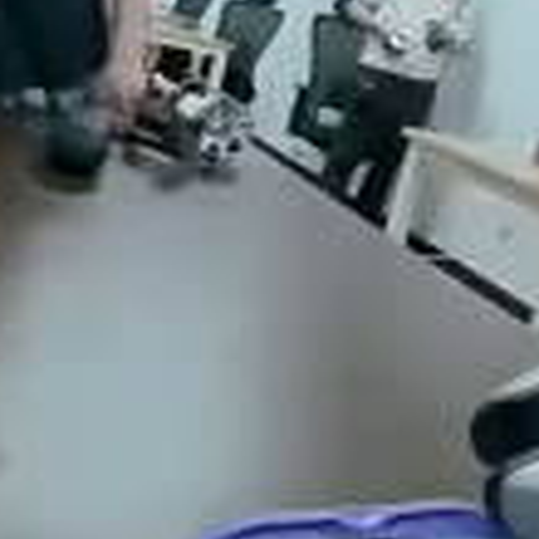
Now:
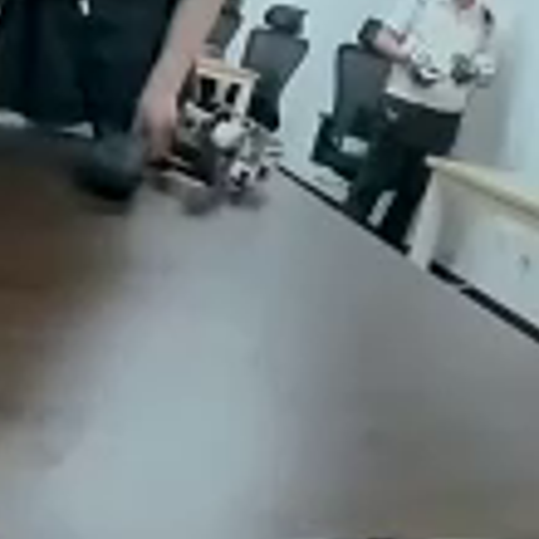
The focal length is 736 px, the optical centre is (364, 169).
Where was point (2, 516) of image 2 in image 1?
out of view
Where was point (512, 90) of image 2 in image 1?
[486, 58]
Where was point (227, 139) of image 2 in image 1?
[196, 111]
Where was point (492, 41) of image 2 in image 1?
[466, 8]
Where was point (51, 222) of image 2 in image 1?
[14, 201]
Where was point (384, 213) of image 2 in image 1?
[360, 185]
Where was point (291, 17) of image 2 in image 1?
out of view
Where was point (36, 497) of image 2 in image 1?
out of view
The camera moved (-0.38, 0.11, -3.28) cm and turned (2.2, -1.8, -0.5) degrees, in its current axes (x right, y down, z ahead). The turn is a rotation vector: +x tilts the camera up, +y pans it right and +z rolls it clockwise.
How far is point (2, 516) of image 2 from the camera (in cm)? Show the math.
In image 1: out of view, so can't triangulate
Depth: about 28.5 cm
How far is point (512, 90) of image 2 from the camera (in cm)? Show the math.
In image 1: (486, 58)
Lens distortion: small
Without the rotation = (486, 58) rotated by (-2.2, 1.8, 0.5) degrees = (510, 87)
Disparity in y = 87 - 90 = -3 px, too small to triangulate
Depth: about 334.0 cm
